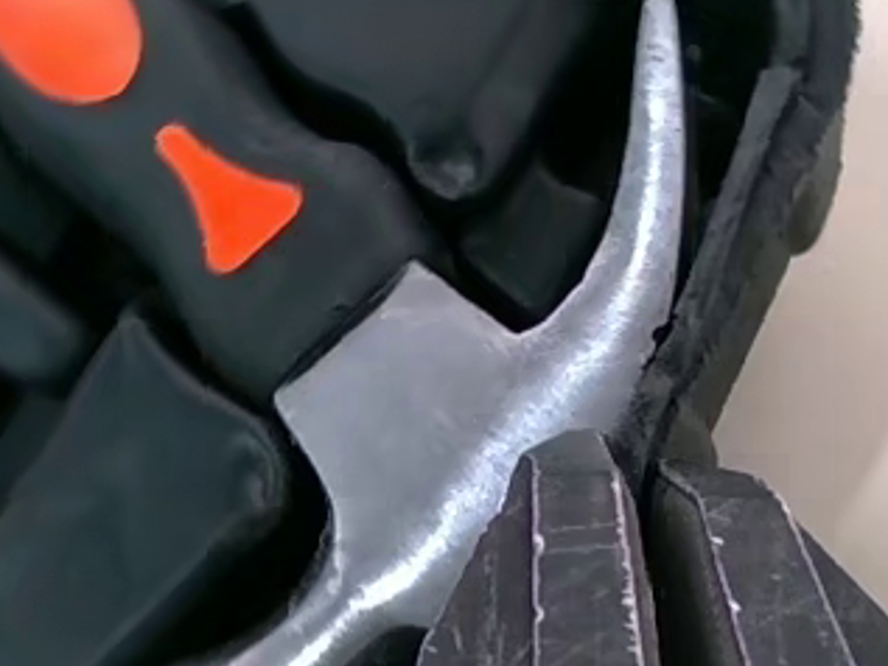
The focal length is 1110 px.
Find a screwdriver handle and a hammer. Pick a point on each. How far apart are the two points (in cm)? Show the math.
Screwdriver handle: at (270, 230), depth ≈ 12.9 cm
Hammer: at (418, 412), depth ≈ 11.1 cm
Offset across the image ≈ 2.9 cm
Depth offset = 12.9 - 11.1 = 1.8 cm
Total distance = sqrt(offset across the image^2 + depth offset^2) = sqrt(2.9^2 + 1.8^2) = 3.4 cm
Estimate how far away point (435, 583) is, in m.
0.11
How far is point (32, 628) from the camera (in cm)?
12.4
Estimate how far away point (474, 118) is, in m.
0.13
